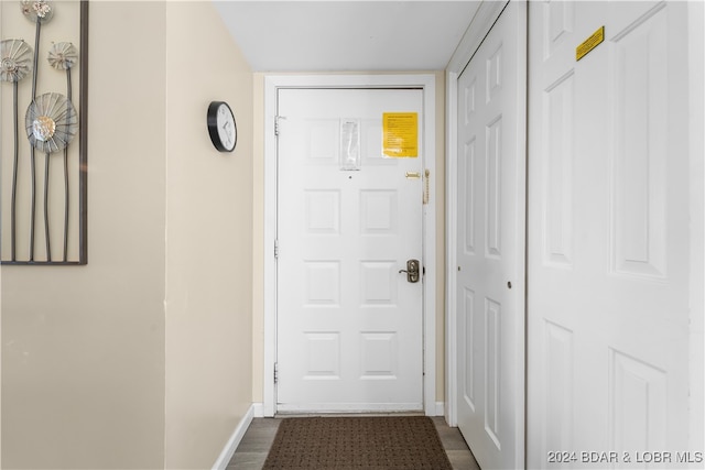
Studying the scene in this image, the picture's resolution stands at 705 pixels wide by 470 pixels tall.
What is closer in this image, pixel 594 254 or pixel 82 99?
pixel 594 254

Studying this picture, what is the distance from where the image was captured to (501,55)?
5.54 ft

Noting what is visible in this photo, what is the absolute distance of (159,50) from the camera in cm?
137

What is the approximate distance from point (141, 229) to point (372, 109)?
1.63 m

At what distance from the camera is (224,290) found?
198 cm

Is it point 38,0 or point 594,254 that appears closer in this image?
point 594,254

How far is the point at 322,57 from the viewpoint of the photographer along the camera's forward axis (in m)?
2.35

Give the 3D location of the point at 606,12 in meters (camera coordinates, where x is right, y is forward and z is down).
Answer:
(0.67, 1.07, -0.58)

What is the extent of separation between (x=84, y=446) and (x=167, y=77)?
128cm

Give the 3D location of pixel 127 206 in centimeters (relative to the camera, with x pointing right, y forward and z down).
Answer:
(-76, 138, -10)

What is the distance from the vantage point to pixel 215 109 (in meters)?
1.74

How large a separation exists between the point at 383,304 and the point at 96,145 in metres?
1.76

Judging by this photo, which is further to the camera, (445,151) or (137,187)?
(445,151)

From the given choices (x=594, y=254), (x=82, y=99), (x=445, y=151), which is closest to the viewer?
(x=594, y=254)

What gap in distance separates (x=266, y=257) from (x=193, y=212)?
0.96m

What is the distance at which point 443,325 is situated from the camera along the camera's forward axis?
8.29 feet

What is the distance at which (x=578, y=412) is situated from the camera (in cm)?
121

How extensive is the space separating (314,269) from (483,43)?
5.07 feet

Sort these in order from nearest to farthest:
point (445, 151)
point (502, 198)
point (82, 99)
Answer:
1. point (82, 99)
2. point (502, 198)
3. point (445, 151)

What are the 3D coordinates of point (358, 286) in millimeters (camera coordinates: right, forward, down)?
(38, 2568, 325)

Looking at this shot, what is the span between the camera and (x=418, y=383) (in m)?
2.56

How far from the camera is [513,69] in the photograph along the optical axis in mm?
1549

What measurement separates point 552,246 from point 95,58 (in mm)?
1641
